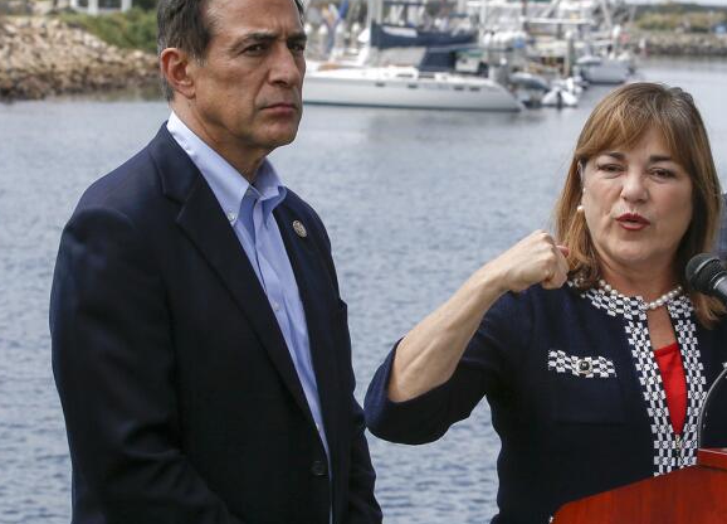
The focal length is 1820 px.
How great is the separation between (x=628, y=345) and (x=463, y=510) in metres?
10.3

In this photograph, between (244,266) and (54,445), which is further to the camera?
(54,445)

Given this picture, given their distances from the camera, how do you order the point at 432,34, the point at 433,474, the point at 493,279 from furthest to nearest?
1. the point at 432,34
2. the point at 433,474
3. the point at 493,279

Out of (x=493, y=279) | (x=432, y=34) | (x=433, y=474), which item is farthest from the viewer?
(x=432, y=34)

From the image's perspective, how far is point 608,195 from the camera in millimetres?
3469

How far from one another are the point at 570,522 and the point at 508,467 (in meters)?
0.57

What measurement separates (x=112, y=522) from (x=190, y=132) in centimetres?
77

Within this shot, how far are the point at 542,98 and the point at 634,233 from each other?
71.1 m

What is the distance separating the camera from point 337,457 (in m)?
3.57

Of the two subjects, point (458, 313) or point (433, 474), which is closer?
point (458, 313)

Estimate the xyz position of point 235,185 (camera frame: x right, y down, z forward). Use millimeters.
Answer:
(-245, -146, 3494)

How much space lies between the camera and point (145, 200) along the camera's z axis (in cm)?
337

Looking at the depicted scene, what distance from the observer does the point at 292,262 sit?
362 cm

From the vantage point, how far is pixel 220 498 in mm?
3322

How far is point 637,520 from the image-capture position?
275 cm

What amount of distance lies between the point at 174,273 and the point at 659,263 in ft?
3.09

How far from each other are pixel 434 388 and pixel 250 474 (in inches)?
14.9

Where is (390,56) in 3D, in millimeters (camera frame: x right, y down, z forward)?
(1030, -7839, 69539)

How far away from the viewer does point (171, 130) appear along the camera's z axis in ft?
11.6

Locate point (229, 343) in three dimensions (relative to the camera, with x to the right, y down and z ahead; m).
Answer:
(-0.25, 0.15, 3.34)

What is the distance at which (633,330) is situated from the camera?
11.3 ft

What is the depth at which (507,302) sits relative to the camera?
11.3 feet

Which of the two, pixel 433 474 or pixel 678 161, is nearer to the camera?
pixel 678 161
